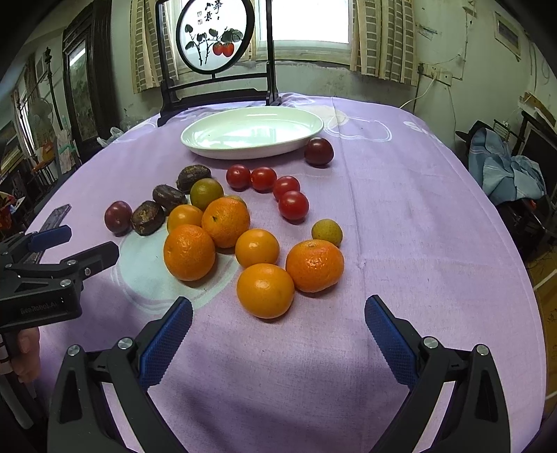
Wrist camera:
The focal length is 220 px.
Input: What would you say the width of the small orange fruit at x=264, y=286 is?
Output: Around 4 cm, I'd say.
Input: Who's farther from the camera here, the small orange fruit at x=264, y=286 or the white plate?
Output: I'd go with the white plate.
